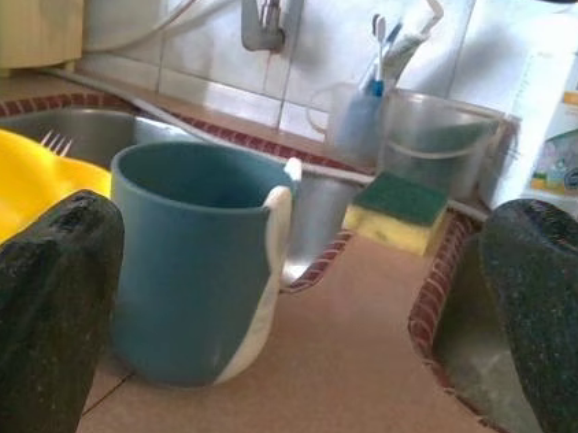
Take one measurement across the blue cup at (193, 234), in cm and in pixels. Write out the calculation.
Actual span ≈ 11.4 cm
Endpoints: (166, 382), (211, 142)
Apparent span = √((211 - 166)² + (382 - 142)²) = 244 px
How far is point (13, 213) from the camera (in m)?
0.29
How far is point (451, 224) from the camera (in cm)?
49.9
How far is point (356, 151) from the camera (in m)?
0.62
